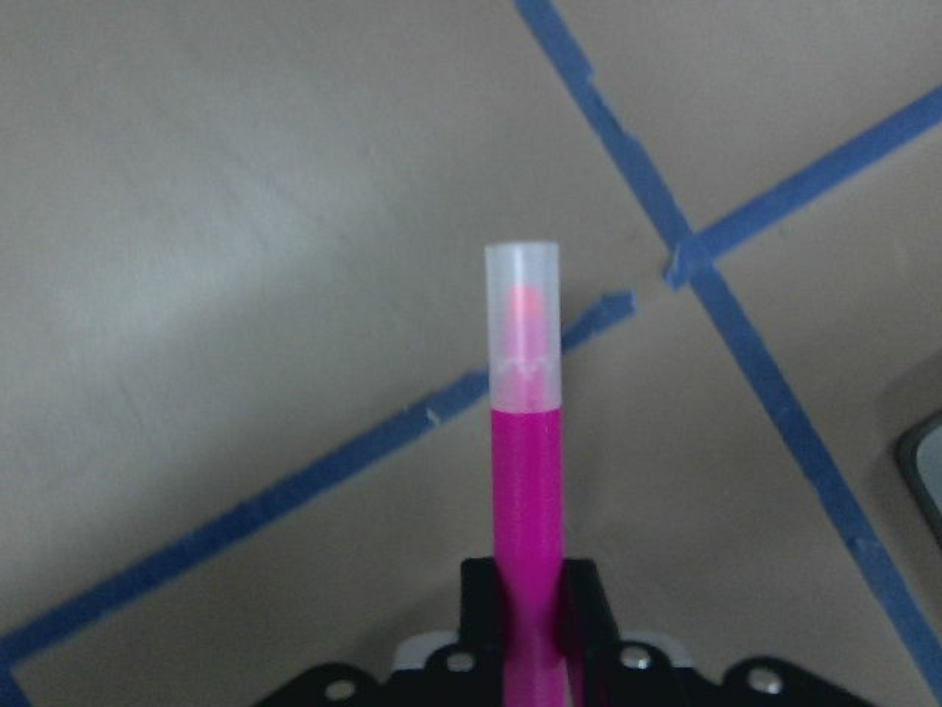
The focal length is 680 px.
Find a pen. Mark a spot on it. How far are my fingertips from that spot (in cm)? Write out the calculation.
Where the fingertips would meet: at (527, 601), depth: about 16.0 cm
Pen: at (521, 268), depth: about 14.0 cm
Forward = object depth - fingertip depth = 14.0 - 16.0 = -2.0 cm
Right of the fingertips: about -0.3 cm
Down from the fingertips: about -7.5 cm
Total distance = sqrt(forward^2 + right^2 + down^2) = sqrt((-2.0)^2 + (-0.3)^2 + (-7.5)^2) = 7.8 cm
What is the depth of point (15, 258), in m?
0.19
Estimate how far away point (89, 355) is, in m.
0.20
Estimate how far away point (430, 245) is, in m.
0.20
